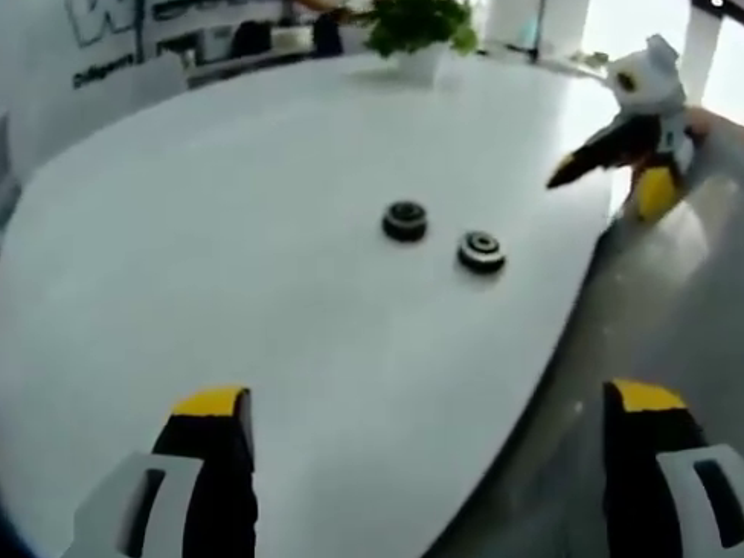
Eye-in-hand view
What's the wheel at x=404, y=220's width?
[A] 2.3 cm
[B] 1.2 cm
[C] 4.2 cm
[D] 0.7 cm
C
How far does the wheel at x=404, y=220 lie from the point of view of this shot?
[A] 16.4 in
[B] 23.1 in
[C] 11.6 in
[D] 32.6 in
C
